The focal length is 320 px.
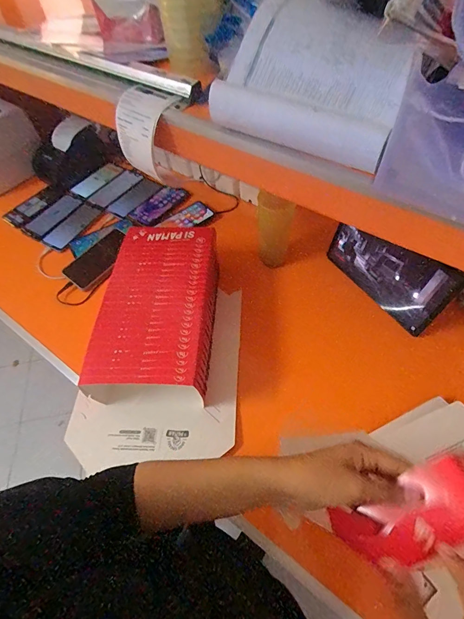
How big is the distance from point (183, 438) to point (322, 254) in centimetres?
47.3

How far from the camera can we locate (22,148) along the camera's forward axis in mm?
970

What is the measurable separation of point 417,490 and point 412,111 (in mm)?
330

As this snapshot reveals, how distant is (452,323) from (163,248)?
0.587 meters

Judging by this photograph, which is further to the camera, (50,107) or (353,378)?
(50,107)

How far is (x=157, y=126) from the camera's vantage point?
0.468 meters

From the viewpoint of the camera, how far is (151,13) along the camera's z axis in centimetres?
52.9

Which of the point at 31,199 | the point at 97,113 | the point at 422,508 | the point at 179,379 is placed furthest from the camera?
the point at 97,113

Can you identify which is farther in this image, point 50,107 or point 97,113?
point 97,113

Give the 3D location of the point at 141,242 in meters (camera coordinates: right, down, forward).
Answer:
(-0.175, -0.129, 0.626)

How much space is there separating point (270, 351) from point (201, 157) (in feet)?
1.455

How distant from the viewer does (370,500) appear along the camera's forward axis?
0.311 metres

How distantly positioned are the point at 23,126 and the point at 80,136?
0.172 m

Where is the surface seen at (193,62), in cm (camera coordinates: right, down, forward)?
(-5.8, -36.7, 48.2)

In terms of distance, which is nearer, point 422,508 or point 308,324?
point 422,508

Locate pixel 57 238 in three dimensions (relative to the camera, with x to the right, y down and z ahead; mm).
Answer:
(-470, -192, 872)

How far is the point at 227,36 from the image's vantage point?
461 millimetres

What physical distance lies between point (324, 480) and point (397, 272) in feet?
1.398

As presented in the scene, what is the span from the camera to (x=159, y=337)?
51.1 centimetres

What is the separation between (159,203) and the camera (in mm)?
851

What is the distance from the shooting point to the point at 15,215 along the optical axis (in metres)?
0.860

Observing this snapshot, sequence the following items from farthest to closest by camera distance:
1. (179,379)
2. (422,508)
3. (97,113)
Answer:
(97,113) → (179,379) → (422,508)

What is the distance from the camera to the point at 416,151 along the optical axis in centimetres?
29.2
